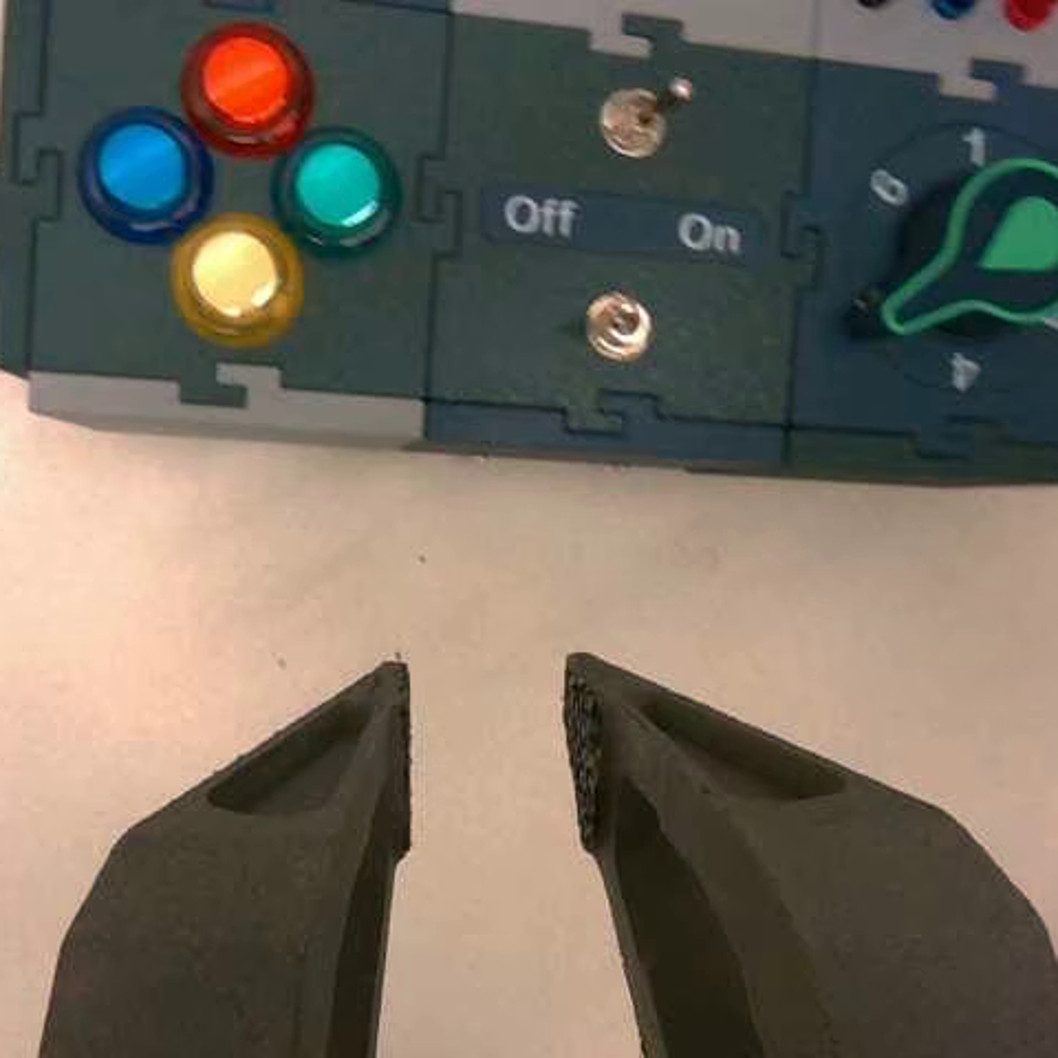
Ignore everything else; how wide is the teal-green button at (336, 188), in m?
~0.030 meters

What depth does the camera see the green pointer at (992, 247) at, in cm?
~24.2 centimeters

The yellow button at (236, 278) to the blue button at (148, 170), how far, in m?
~0.033 meters

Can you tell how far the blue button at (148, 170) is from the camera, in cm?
~23.0 centimeters

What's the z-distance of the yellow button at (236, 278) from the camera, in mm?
~234 millimeters

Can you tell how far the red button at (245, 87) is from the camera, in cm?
~23.1 centimeters

